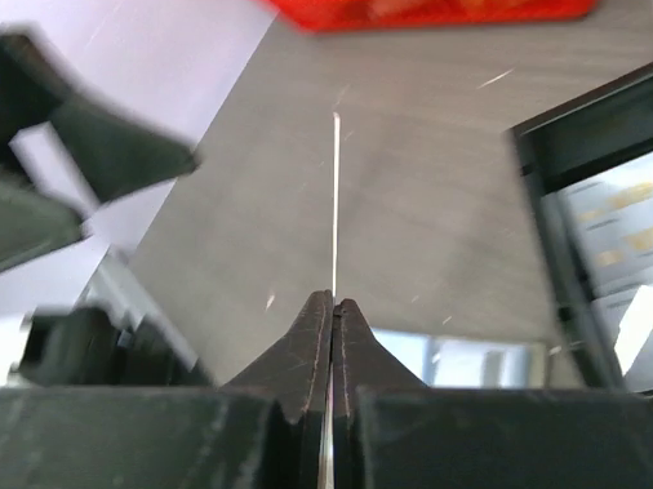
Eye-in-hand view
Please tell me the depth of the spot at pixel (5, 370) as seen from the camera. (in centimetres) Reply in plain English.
The depth at the spot at pixel (5, 370) is 44.0 centimeters.

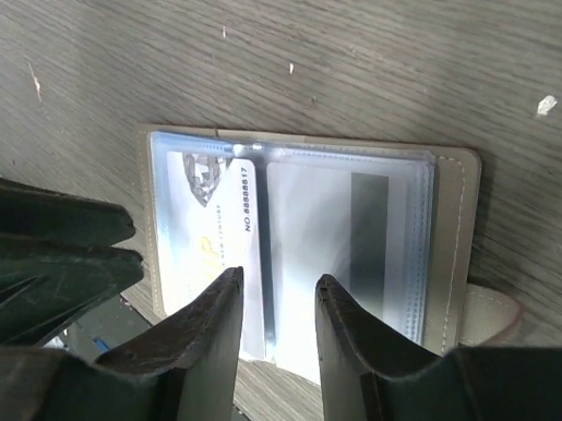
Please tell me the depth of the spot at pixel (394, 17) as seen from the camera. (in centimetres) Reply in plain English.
The depth at the spot at pixel (394, 17) is 12.4 centimeters.

